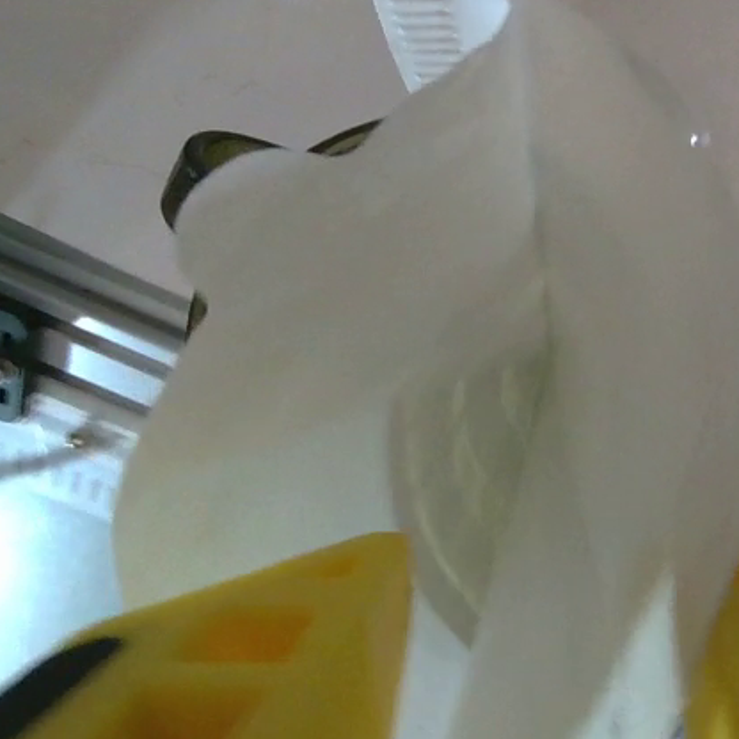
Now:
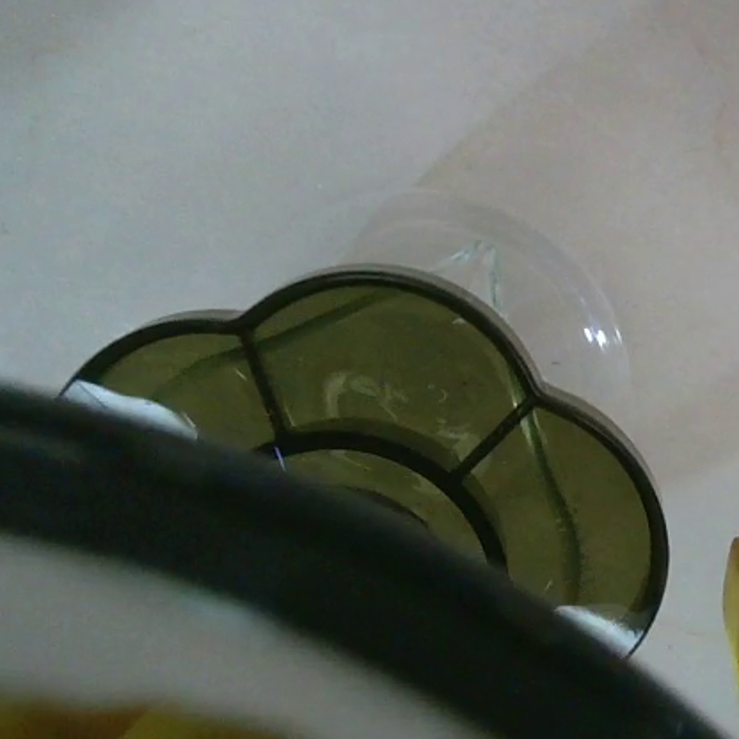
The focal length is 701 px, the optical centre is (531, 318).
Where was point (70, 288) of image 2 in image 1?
[300, 123]
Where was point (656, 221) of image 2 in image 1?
out of view
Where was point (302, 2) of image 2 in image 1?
out of view
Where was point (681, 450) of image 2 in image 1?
out of view
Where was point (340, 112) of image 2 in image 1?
out of view
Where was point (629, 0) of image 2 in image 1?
out of view
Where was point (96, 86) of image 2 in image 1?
out of view
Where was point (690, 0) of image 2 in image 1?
out of view
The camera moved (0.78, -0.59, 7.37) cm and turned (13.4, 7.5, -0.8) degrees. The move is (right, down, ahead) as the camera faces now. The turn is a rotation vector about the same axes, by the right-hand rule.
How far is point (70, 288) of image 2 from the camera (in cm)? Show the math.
Match in image 1: (300, 123)
Lens distortion: small
Without the rotation = (300, 123) rotated by (-13.4, -7.5, 0.8) degrees = (206, 282)
Disparity in x = 206 - 70 = 136 px
Pixels from centre = 206 - 531 = -325 px
Depth = (focal length * move right - pixels from centre * move ahead) / disparity = (701 * 0.78 - (-325) * 7.37) / 136 = (546.78 - (-2395.25)) / 136 = 2942.03 / 136 = 21.6 cm
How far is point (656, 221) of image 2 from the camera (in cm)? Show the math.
Match in image 1: out of view, so can't triangulate
Depth ~ 20.7 cm
